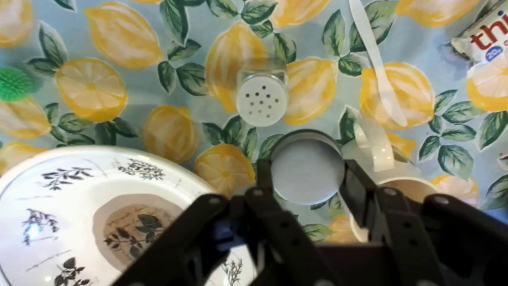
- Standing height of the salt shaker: 0.105 m
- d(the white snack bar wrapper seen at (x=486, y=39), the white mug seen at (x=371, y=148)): 0.153 m
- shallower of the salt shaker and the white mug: the salt shaker
